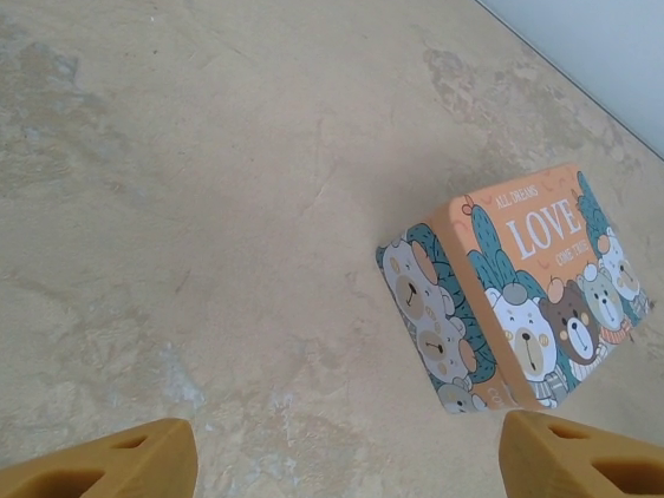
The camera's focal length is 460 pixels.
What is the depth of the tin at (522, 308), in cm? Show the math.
Real span ≈ 12.8 cm
Edges: (464, 194), (567, 395)
Span in pixels = sqrt((567 - 464)^2 + (395 - 194)^2) = 226 px
Distance = focal length * real span / span in pixels = 460 * 12.8 / 226 = 26.1 cm
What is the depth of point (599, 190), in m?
0.53
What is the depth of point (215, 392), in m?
0.23
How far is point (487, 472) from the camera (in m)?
0.31
